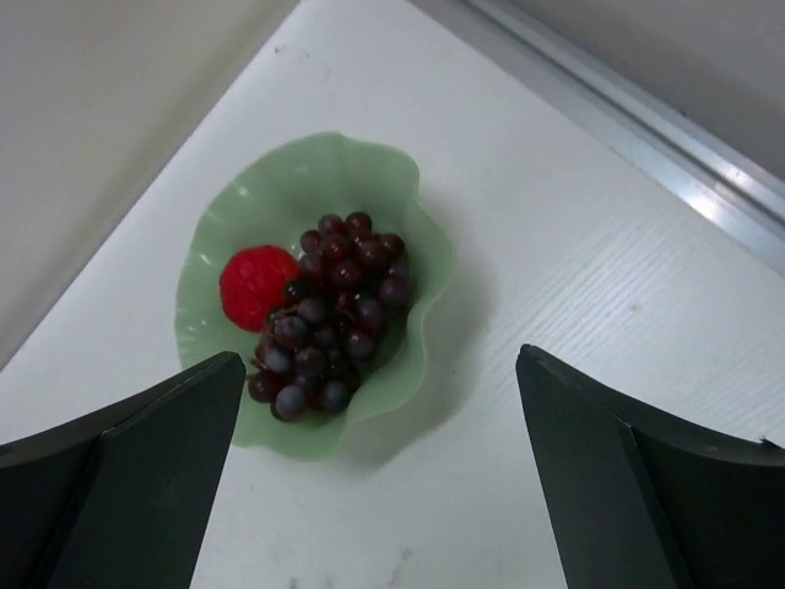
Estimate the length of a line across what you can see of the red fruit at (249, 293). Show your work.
Real size ~ 6.2 cm
Opposite edges: (234, 323), (273, 246)
Size in the image = sqrt((273 - 234)**2 + (323 - 246)**2) = 86 px
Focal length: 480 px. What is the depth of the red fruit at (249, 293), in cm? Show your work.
Distance from the camera = focal length * real size / size in the image = 480 * 6.2 / 86 = 34.6 cm
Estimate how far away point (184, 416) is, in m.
0.108
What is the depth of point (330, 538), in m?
0.347
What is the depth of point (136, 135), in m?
0.517
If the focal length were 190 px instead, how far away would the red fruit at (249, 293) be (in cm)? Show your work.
Distance from the camera = focal length * real size / size in the image = 190 * 6.2 / 86 = 13.7 cm
